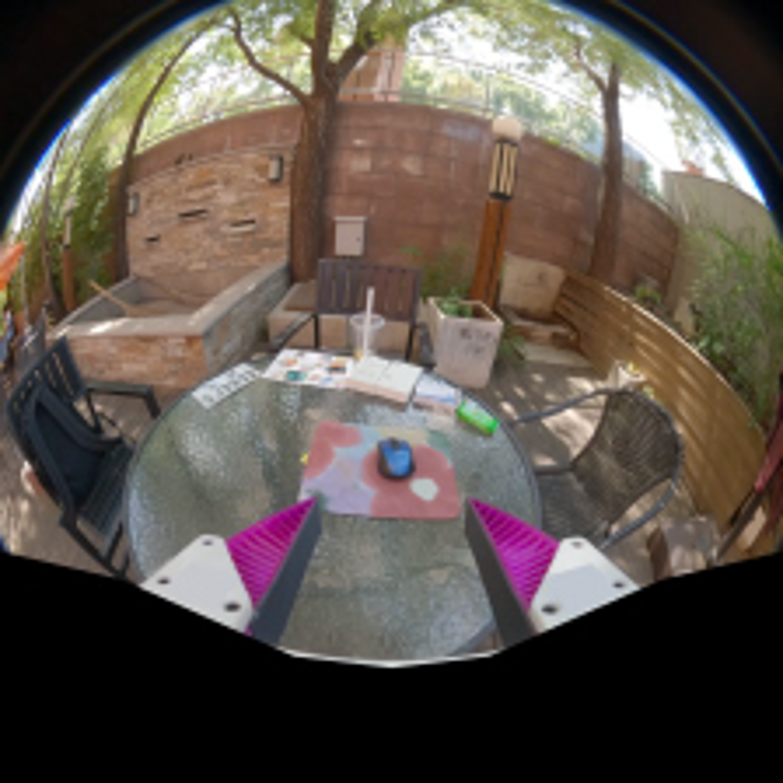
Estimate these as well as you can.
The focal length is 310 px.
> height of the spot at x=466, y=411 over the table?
Its height is 1.9 cm.
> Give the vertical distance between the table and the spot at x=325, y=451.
Its height is 0.0 cm.
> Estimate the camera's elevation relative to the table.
The camera is at 39.7 cm.
